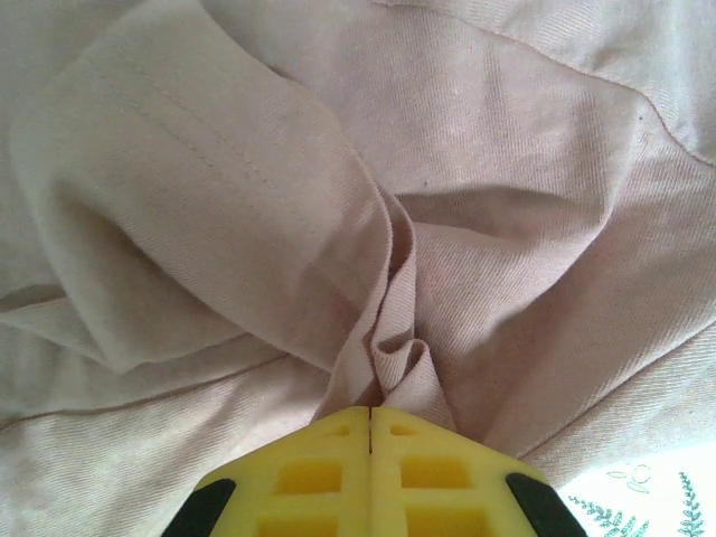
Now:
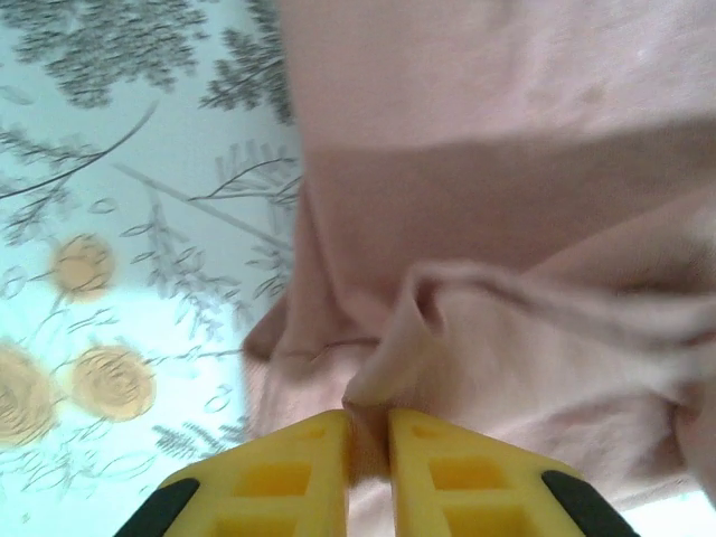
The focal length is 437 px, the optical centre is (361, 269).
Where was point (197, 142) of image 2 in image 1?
out of view
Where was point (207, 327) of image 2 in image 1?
out of view
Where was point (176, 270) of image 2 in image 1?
out of view
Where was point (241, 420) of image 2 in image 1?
out of view
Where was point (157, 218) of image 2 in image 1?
out of view
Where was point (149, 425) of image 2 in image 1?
out of view
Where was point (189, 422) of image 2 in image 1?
out of view
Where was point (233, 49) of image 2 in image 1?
out of view
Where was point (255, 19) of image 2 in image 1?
out of view
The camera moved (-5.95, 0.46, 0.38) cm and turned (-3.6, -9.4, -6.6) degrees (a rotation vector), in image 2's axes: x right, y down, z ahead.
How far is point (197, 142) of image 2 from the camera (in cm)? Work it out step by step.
Match in image 1: out of view, so can't triangulate
Depth by eye ≈ 12.5 cm
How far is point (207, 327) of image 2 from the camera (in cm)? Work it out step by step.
Match in image 1: out of view, so can't triangulate
Depth by eye ≈ 13.6 cm
